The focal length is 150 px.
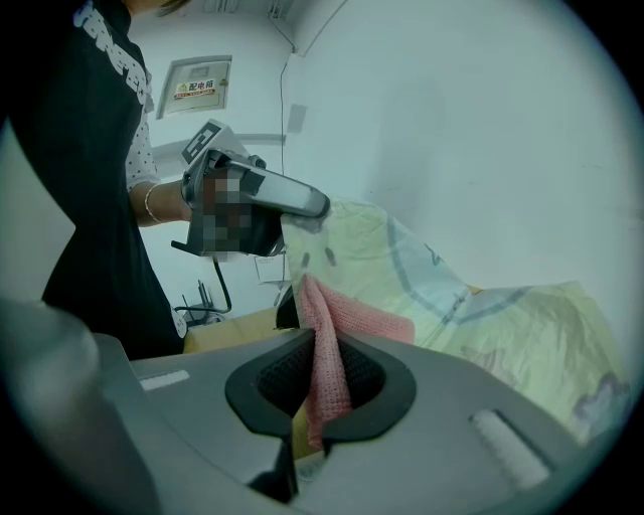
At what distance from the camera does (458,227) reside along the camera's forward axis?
300 mm

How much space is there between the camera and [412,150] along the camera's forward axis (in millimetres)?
350

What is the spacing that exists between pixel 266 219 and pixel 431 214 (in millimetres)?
412

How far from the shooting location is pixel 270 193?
0.402 ft

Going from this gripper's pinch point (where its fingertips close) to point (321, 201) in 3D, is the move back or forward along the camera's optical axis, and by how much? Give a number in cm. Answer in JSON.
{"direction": "forward", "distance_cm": 2.5}

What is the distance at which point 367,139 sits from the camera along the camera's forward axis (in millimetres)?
468

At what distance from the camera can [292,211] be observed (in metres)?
0.13

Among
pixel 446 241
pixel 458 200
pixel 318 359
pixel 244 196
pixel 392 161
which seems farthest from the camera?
pixel 392 161

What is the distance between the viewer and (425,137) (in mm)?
304

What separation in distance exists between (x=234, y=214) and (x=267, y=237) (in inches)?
1.76

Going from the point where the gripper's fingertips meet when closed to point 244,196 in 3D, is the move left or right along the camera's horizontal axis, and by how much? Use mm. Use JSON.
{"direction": "left", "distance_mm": 67}

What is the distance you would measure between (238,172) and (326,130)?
770 mm

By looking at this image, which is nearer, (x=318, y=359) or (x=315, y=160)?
(x=318, y=359)

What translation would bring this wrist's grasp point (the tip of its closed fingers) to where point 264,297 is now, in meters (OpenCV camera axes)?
(-0.448, 0.268, 0.977)

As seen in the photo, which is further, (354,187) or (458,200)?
(354,187)

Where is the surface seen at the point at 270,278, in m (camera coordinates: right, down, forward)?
(-0.369, 0.159, 0.994)

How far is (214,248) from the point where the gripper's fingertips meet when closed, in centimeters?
13.3

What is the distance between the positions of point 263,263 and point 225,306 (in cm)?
46.1

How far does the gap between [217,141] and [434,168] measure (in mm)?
457

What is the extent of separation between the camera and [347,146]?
1.838ft

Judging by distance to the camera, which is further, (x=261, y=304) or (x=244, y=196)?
(x=261, y=304)

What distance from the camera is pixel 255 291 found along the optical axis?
3.417ft

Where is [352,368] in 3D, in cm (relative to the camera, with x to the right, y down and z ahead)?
(1.7, 7.0, 8.0)

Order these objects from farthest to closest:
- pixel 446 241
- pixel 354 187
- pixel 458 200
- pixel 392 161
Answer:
1. pixel 354 187
2. pixel 392 161
3. pixel 446 241
4. pixel 458 200

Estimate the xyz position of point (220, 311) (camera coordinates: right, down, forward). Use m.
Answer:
(-0.726, 0.397, 0.911)

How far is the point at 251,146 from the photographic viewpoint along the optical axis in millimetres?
807

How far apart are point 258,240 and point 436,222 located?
1.386 ft
